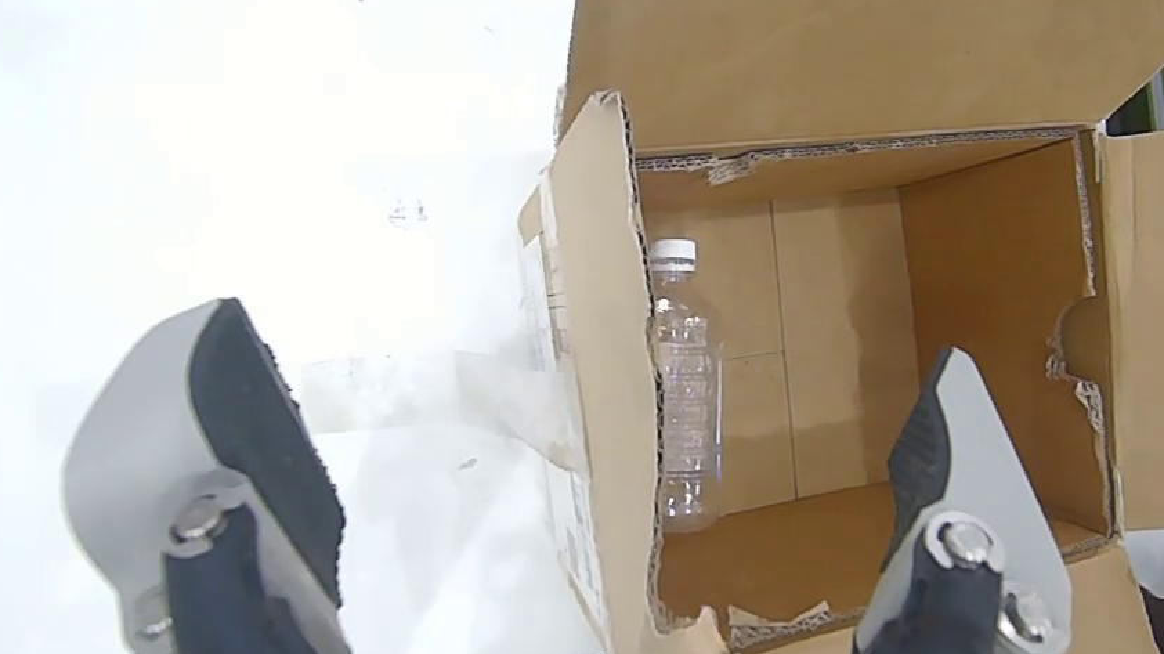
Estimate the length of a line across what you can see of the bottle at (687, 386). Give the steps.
Actual size ≈ 19.0 cm
Edges: (681, 238), (694, 528)
Size in pixels = √((694 − 681)² + (528 − 238)²) = 290 px
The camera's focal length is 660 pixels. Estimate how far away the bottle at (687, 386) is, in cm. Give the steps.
Distance = focal length × actual size / size in pixels = 660 × 19.0 / 290 = 43.2 cm
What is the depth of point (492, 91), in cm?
43.6
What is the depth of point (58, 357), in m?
0.38
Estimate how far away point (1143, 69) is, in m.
0.32
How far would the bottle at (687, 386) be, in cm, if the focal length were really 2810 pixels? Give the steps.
Distance = focal length × actual size / size in pixels = 2810 × 19.0 / 290 = 184.1 cm
